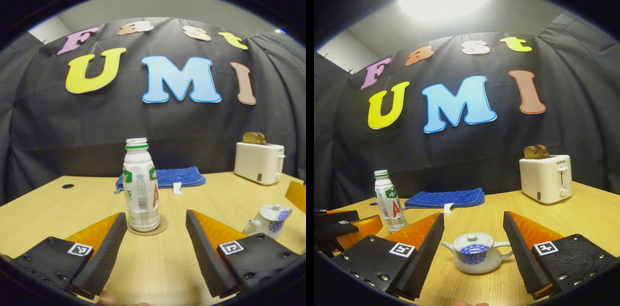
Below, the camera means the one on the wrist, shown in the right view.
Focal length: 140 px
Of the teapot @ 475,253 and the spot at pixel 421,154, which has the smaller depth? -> Going with the teapot @ 475,253.
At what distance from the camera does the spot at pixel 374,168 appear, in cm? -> I'd estimate 66.7 centimeters.
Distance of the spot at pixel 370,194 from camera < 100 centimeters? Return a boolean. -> True
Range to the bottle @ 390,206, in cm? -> About 24.4 centimeters from the camera.
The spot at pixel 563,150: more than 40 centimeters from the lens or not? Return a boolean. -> True
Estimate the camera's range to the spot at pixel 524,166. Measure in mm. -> Close to 482 millimeters.
